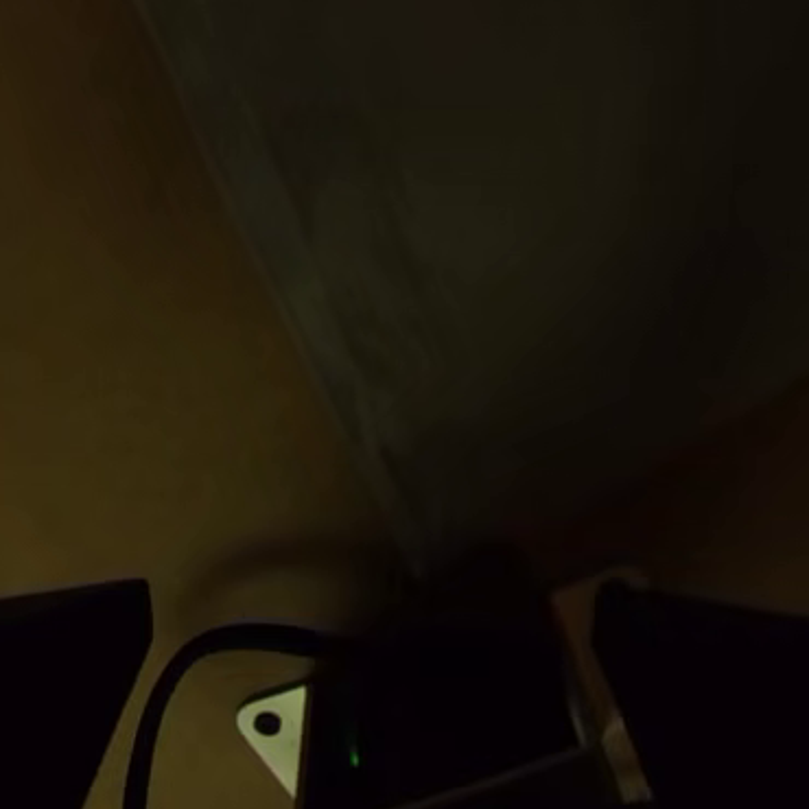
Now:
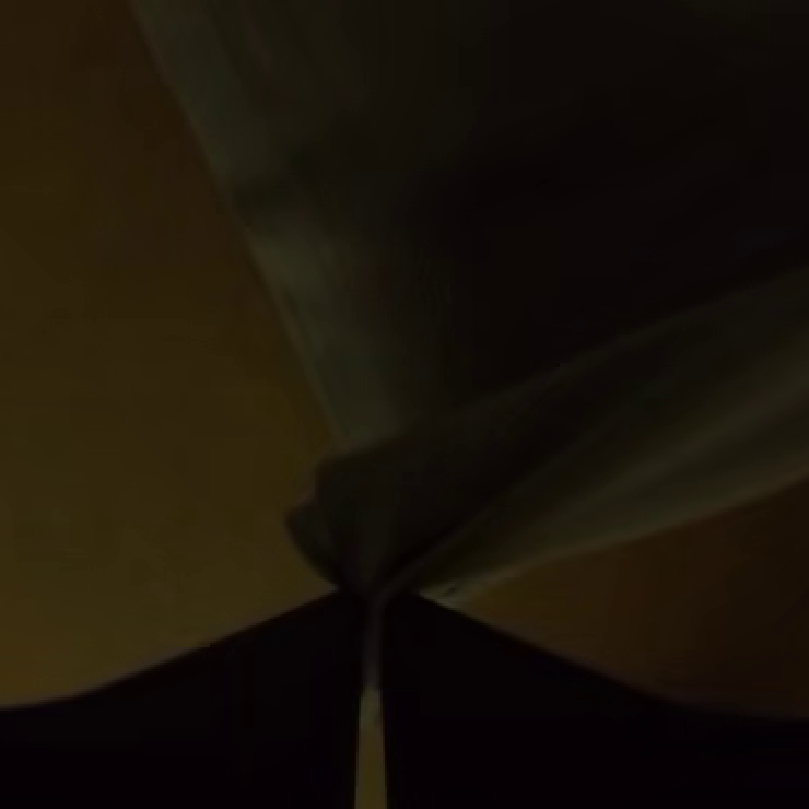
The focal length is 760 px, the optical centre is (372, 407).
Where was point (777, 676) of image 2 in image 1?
[706, 277]
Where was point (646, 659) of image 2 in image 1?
[496, 202]
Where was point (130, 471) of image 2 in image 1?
out of view
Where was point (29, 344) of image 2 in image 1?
out of view
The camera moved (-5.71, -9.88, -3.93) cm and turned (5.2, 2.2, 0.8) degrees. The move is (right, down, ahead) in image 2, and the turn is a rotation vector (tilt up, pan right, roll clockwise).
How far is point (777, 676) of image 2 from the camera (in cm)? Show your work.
Same point in image 1: (706, 277)
Lens distortion: too large to triangulate
Depth: about 19.9 cm
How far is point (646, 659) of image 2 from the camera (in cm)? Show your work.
Same point in image 1: (496, 202)
Lens distortion: too large to triangulate
Depth: about 19.3 cm
